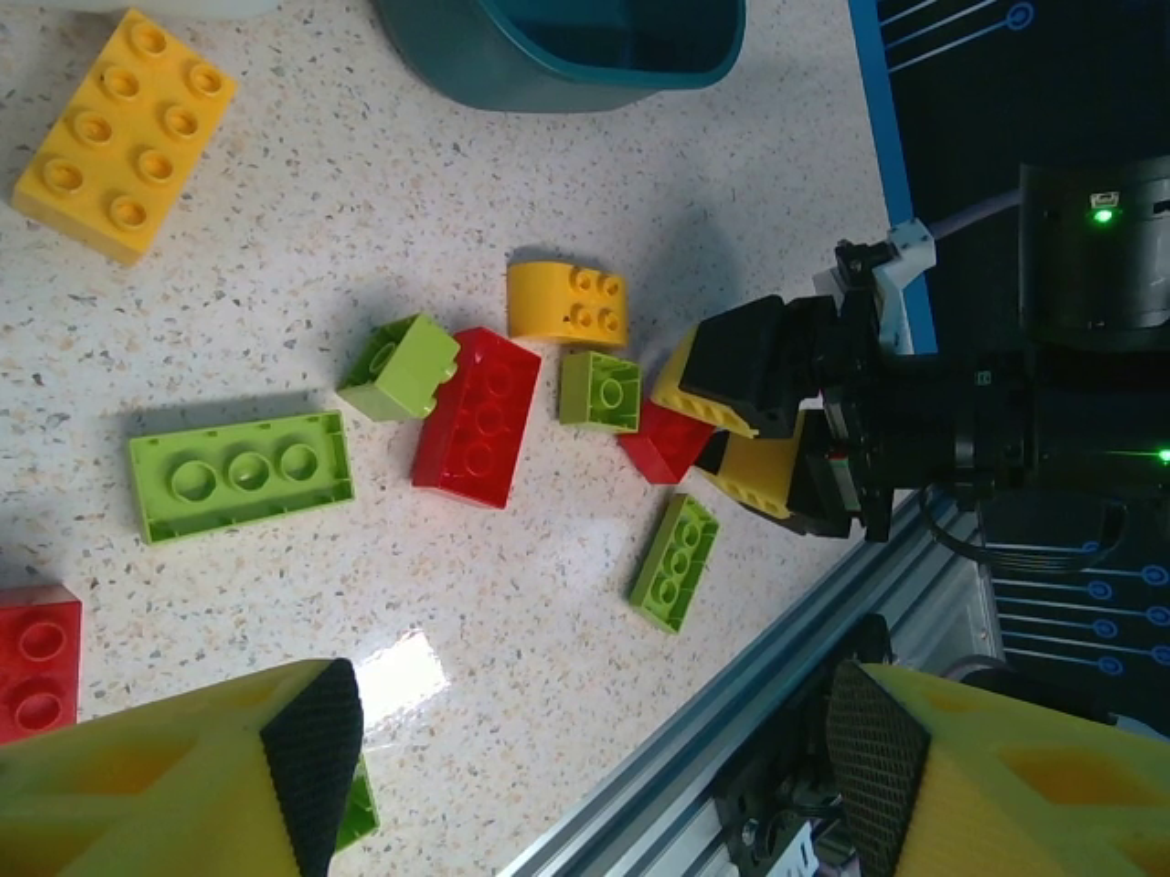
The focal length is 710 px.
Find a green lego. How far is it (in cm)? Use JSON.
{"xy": [229, 475], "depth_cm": 21.8}
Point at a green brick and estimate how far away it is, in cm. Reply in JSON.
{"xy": [671, 570], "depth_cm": 35.1}
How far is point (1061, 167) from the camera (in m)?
0.22
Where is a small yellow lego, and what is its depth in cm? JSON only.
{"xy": [103, 181], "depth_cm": 19.3}
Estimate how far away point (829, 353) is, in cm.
27.7
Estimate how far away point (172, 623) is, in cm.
21.7
